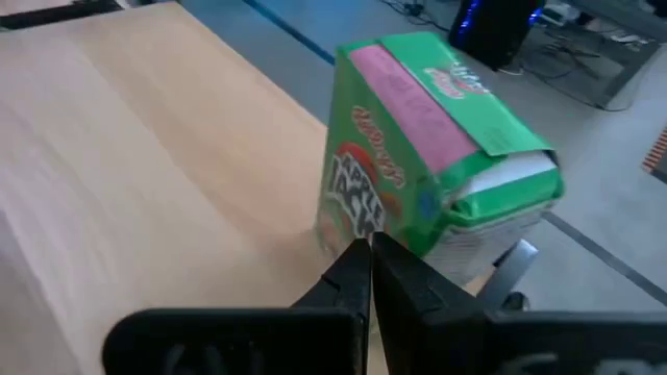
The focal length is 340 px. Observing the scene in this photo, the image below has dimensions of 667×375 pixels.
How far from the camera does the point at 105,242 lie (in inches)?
7.15

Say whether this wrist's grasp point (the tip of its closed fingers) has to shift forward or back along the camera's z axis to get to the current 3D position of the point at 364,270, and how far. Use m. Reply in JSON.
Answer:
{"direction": "back", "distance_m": 0.033}

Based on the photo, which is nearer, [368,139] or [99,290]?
[368,139]

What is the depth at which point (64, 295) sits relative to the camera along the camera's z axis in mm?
162

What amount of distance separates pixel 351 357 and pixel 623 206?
2.248 meters

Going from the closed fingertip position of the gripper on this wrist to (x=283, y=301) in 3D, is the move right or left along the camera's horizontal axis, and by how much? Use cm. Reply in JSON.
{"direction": "left", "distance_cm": 4.0}

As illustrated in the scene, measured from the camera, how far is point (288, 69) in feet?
6.754

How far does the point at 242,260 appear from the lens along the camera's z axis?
18.7cm

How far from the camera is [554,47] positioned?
2.497m

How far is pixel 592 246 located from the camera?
152.8 cm

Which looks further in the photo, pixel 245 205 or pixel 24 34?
pixel 24 34

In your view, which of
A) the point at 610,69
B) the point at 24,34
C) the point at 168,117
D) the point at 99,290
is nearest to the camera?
the point at 99,290

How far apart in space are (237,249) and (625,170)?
2.438 metres

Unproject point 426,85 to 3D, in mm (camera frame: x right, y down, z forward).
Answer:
(25, -29, 98)

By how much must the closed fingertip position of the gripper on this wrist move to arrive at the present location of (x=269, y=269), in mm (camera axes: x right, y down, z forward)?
(-50, 27, 77)

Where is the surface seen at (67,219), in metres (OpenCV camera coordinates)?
(-0.152, 0.018, 0.186)

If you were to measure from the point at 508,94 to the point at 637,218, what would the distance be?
1018 millimetres

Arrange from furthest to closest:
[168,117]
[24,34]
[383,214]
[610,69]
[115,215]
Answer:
[610,69] → [24,34] → [168,117] → [115,215] → [383,214]

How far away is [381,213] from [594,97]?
2.860m

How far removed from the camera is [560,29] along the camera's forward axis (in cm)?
241.7

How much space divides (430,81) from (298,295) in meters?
0.130

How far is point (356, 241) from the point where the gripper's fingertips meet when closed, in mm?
16

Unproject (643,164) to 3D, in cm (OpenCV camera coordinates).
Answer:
(181.1, -13.5, 200.2)

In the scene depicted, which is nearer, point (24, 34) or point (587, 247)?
point (24, 34)

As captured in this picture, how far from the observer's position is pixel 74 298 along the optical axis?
16.2cm

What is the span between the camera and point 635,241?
1599 mm

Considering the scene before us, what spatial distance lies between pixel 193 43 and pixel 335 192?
248 mm
